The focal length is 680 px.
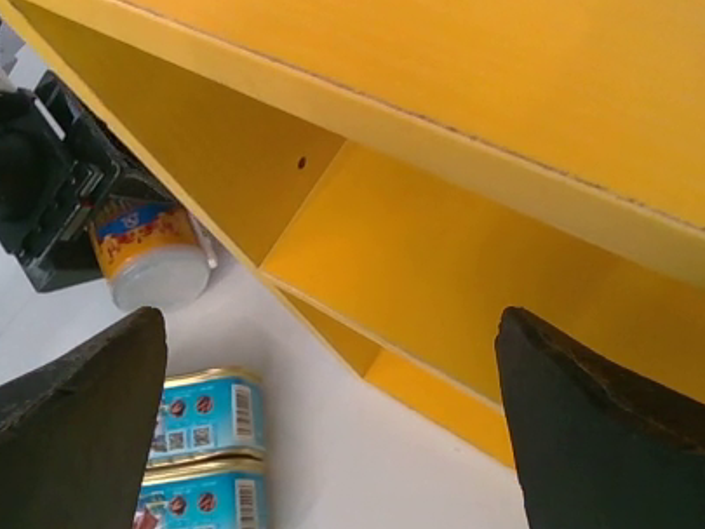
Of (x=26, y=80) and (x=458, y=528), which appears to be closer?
(x=458, y=528)

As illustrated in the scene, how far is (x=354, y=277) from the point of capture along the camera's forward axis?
0.816ft

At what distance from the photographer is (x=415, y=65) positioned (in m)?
0.082

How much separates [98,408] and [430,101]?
69 mm

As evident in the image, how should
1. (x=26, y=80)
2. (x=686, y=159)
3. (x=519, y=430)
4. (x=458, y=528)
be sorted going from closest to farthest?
1. (x=686, y=159)
2. (x=519, y=430)
3. (x=458, y=528)
4. (x=26, y=80)

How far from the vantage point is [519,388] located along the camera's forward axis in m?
0.133

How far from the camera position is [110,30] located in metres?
0.110

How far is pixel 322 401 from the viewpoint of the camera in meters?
0.431

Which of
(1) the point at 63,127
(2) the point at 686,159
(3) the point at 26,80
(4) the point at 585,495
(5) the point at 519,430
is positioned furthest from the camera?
(3) the point at 26,80

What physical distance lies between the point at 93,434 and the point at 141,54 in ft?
0.330

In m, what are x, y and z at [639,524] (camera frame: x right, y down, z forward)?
(0.035, 0.032, 0.084)

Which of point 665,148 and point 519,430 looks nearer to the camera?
point 665,148

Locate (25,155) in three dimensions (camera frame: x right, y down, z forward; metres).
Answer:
(-0.190, -0.063, 0.387)

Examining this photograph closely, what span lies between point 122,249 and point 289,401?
143mm

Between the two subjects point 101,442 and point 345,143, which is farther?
point 345,143

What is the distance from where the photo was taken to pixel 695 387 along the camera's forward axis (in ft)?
0.683

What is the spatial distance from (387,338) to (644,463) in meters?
0.157

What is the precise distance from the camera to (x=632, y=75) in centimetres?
7.4

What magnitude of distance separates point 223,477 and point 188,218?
178mm

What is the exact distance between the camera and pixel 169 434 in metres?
0.390

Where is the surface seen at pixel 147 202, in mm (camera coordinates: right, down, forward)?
(-134, -41, 440)

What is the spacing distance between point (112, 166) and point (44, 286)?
0.320 ft

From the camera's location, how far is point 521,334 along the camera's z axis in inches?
5.17
